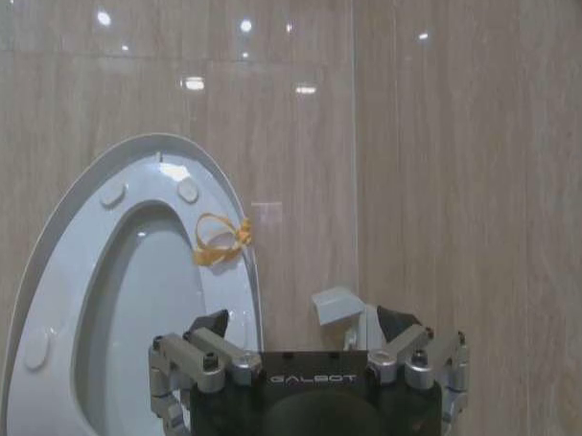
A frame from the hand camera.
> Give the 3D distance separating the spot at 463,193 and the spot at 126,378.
Roughly 0.597 meters.
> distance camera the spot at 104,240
Roughly 0.520 meters.
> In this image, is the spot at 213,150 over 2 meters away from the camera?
Nope.
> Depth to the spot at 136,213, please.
Roughly 0.558 meters.
